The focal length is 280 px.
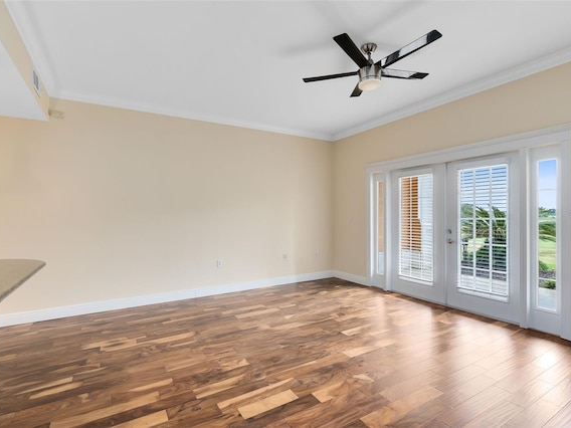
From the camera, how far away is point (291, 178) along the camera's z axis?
17.9 feet

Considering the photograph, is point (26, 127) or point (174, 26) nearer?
point (174, 26)

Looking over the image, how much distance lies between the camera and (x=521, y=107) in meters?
3.25

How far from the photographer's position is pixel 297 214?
553 cm

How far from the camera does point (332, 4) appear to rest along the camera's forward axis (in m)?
2.21

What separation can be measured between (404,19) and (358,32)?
0.39 metres

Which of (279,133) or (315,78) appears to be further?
(279,133)

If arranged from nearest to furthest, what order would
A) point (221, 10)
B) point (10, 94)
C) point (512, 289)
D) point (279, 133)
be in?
point (221, 10), point (10, 94), point (512, 289), point (279, 133)

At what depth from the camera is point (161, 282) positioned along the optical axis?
4.21m

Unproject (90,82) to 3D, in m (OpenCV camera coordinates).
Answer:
(-2.40, -1.62, 3.42)

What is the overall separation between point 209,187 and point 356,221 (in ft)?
9.21

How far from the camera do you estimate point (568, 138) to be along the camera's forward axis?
2888 millimetres

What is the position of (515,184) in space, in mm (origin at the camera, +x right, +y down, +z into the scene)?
(2724, -351, 3351)

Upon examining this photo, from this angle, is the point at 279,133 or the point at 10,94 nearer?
the point at 10,94

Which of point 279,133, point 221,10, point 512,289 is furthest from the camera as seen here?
point 279,133

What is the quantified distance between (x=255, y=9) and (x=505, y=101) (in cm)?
310

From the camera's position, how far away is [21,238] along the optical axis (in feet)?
11.2

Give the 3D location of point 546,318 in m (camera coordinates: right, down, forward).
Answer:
(2.87, 1.16, 3.11)

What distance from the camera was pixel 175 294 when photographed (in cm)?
429

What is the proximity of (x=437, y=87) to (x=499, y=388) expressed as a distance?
3.37 m

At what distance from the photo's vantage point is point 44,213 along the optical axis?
11.6 feet

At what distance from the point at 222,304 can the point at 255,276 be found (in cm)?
103

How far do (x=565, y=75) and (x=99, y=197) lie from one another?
5.67m
